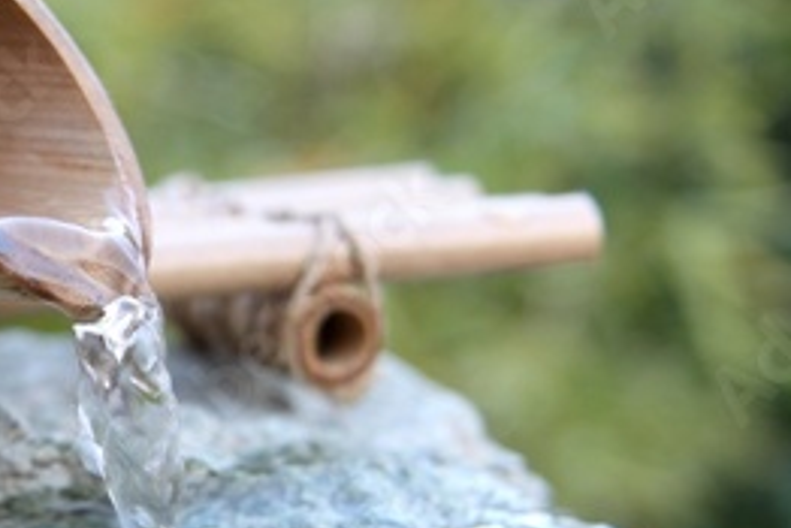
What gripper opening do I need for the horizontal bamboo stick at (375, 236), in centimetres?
1.1 centimetres.
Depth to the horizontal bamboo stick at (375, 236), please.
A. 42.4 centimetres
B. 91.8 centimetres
A.
